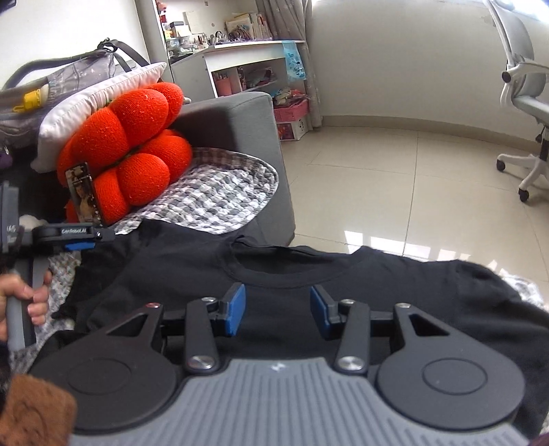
Q: Tell me the distance from the camera to the white pillow at pixel (98,92). In centimetres, please. Format: JSON
A: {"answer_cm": 42.1}
Q: For this image, determine the depth of the black T-shirt at pixel (282,268). In centimetres, please. Format: JSON
A: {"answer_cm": 25.4}
Q: The point at (201,90) and the point at (170,216): which is further from the camera? Format: JSON
A: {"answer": "point at (201,90)"}
Q: Give me the depth of the grey-and-white quilt at pixel (220,184). In centimetres, please. Format: JSON
A: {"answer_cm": 52.6}
Q: how far away is the point at (355,308) from the camera in this shot
In centimetres, please. Format: JSON
A: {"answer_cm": 8.9}
Q: Range to the point at (94,354)? In centimetres, please. Format: JSON
A: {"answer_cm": 5.1}
